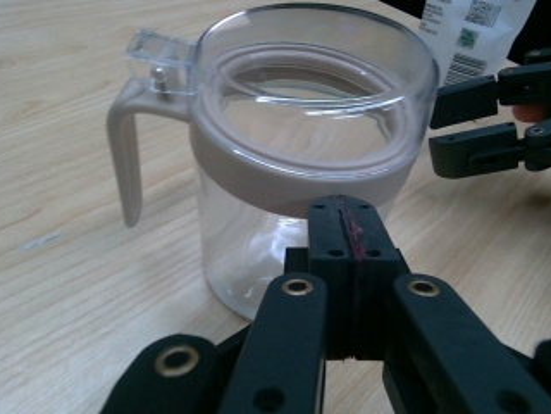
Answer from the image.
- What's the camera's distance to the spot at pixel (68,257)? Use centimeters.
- About 18.2 cm
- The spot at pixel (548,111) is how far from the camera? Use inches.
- About 8.0 in
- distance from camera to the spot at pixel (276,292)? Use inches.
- About 2.8 in
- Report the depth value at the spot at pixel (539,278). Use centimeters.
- About 19.9 cm
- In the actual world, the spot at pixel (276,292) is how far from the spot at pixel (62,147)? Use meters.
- About 0.213 m
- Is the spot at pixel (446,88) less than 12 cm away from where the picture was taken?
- No
